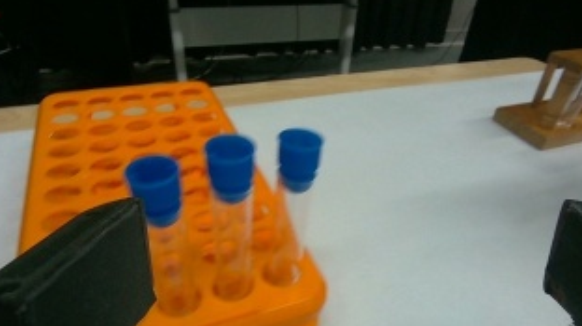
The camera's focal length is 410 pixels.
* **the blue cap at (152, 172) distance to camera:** 12.5 cm.
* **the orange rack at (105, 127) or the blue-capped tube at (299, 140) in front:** The blue-capped tube.
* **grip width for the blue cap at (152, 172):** 1.3 cm.
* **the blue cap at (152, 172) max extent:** 2.2 cm.
